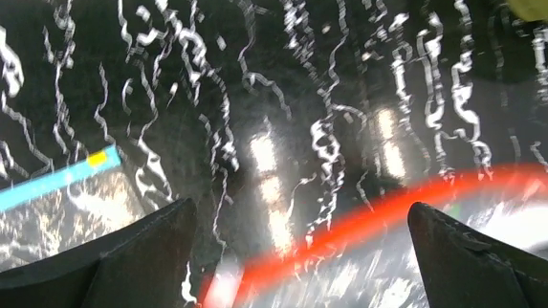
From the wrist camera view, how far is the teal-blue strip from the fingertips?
I'd put it at 28.0 centimeters.
